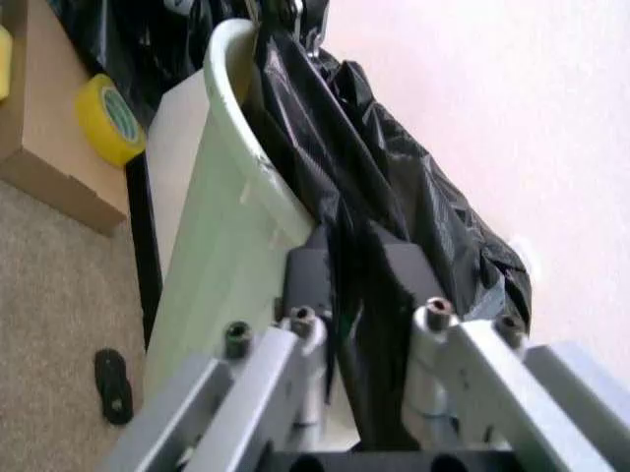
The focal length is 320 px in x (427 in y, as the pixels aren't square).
Question: Checking: how far is point column 221, row 172 from my camera right now? Roughly is fine.
Answer: around 6 inches

Question: Tell me the distance from the viewpoint to point column 563, row 124. Roughly is fine.
Answer: around 21 inches

Question: Does point column 298, row 201 lie farther from the camera than point column 93, row 43? Write 1 for yes and 0 for no.
Answer: 0

Question: Please report the distance between the lens and point column 545, row 250. Roughly is fine.
Answer: around 19 inches

Question: Point column 563, row 100 is how far from point column 93, row 43? Roughly is fine.
Answer: around 34 inches

